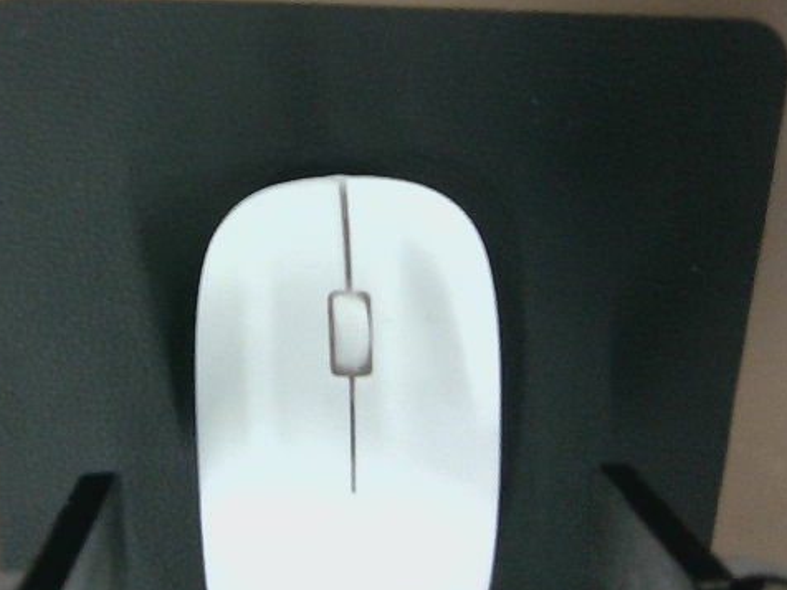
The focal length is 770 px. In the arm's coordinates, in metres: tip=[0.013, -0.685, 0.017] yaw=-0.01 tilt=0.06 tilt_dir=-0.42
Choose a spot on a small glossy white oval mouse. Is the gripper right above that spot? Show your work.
Small glossy white oval mouse: pixel (346, 372)
Going straight down, the gripper lands at: (351, 486)
Gap right in the image ~ -0.002 m
Gap up in the image ~ 0.027 m
Image right, in the arm's axes = (cos(yaw), sin(yaw)) = (cos(-0.01), sin(-0.01)) = (1.000, -0.010)
Image up, in the arm's axes = (-sin(yaw), cos(yaw)) = (0.010, 1.000)
Move = gap right * image right + gap up * image up = -0.002 * (1.000, -0.010) + 0.027 * (0.010, 1.000) = (-0.002, 0.027) m
Target = tip + move = (0.013, -0.685) + (-0.002, 0.027) = (0.011, -0.658) m
Length of the move = sqrt((-0.002)**2 + 0.027**2) = 0.027 m
Lined up (within 0.02 m)? 0.027 >= 0.02, so no
